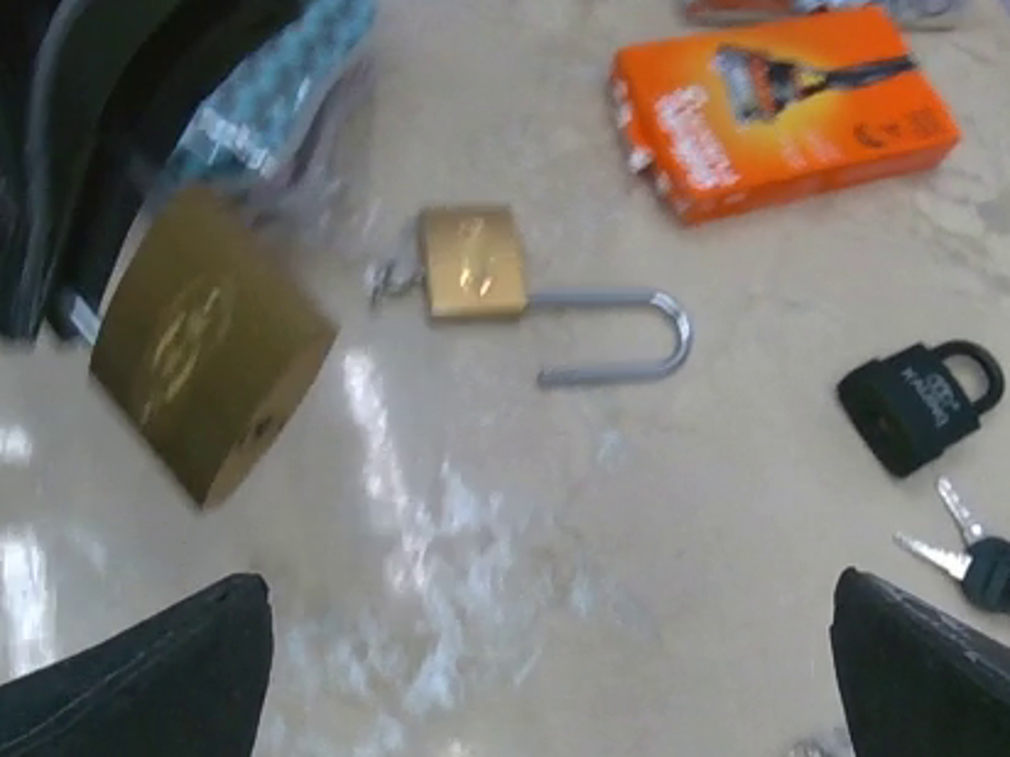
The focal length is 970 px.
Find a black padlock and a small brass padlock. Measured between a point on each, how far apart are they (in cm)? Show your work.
Black padlock: at (908, 402), depth ≈ 45.3 cm
Small brass padlock: at (471, 248), depth ≈ 45.4 cm
Difference across the image ≈ 21.8 cm
Depth difference = 45.4 − 45.3 = 0.1 cm
Straight-line distance = √(difference across the image² + depth difference²) = √(21.8² + 0.1²) = 21.8 cm
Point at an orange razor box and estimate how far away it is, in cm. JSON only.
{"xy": [788, 109], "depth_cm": 51.5}
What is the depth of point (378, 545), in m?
0.409
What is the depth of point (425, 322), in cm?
45.1
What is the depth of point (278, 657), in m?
0.384
